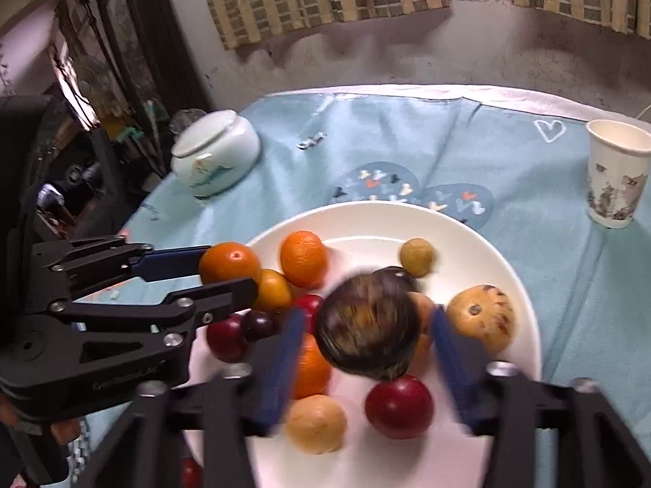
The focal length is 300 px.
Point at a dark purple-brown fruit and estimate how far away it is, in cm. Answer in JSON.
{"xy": [369, 328], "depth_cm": 10.1}
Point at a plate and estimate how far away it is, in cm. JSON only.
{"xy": [374, 479], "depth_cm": 13.4}
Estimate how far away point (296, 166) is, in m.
0.37
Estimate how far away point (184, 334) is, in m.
0.09
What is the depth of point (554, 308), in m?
0.18
